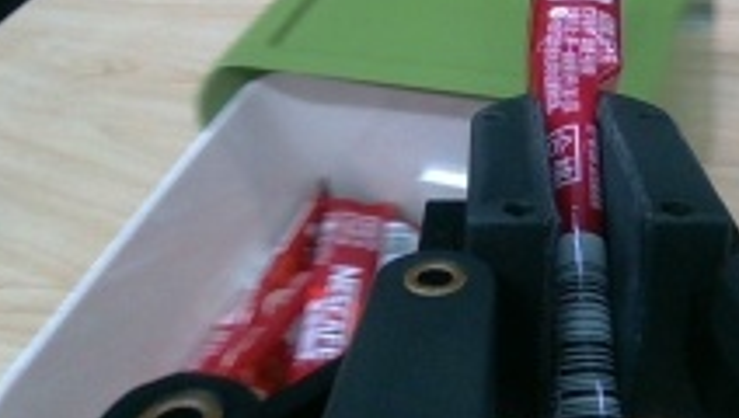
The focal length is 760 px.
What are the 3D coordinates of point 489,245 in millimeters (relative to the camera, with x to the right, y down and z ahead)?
(12, 4, 75)

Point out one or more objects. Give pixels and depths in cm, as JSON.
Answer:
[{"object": "white box", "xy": [179, 210], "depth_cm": 24.5}]

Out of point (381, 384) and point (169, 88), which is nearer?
point (381, 384)

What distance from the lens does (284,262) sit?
27.2 cm

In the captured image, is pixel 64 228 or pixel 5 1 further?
pixel 5 1

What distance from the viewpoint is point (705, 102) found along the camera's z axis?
290mm

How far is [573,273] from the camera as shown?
8.8cm

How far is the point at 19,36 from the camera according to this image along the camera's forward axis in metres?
0.579

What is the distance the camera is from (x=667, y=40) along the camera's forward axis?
19.7 cm

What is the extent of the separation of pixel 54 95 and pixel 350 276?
0.336 m

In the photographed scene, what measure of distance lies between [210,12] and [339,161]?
0.290 m

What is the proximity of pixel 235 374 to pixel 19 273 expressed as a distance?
0.218 m

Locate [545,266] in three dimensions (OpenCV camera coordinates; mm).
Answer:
(18, 6, 76)

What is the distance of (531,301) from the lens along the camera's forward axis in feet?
0.251

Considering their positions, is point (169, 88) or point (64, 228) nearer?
point (64, 228)

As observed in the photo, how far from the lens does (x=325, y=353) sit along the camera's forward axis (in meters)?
0.236

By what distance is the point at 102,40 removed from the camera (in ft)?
1.783
